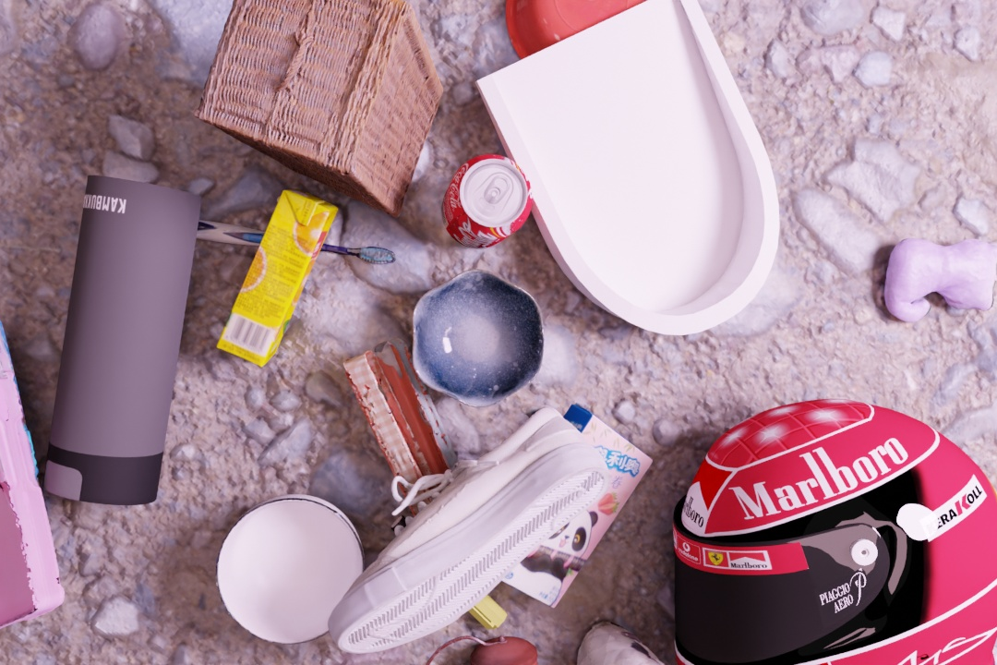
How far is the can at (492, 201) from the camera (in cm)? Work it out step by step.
Edges: (487, 154), (487, 247)
True span across the line of sight ≈ 7.4 cm
Span in pixels = 247 - 154 = 93 px
Focal length ≈ 850 px
Distance = focal length * true span / span in pixels = 850 * 7.4 / 93 = 67.6 cm
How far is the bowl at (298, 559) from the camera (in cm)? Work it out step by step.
Edges: (290, 494), (290, 643)
True span across the line of sight ≈ 11.9 cm
Span in pixels = 643 - 494 = 149 px
Distance = focal length * true span / span in pixels = 850 * 11.9 / 149 = 67.9 cm
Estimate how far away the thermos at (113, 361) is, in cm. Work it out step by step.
Edges: (144, 182), (96, 502)
True span across the line of sight ≈ 24.8 cm
Span in pixels = sqrt((144 - 96)^2 + (502 - 182)^2) = 324 px
Distance = focal length * true span / span in pixels = 850 * 24.8 / 324 = 65.1 cm
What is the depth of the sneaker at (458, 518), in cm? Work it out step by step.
Edges: (330, 634), (575, 427)
True span across the line of sight ≈ 24.6 cm
Span in pixels = sqrt((575 - 330)^2 + (634 - 427)^2) = 321 px
Distance = focal length * true span / span in pixels = 850 * 24.6 / 321 = 65.1 cm
